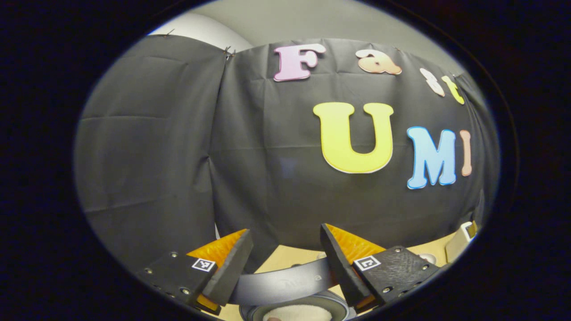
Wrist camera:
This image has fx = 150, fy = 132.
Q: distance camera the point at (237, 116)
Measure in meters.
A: 0.687 m
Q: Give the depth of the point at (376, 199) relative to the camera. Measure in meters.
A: 0.526 m
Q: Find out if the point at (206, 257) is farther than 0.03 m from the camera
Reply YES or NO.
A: YES
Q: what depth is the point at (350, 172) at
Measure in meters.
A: 0.558 m
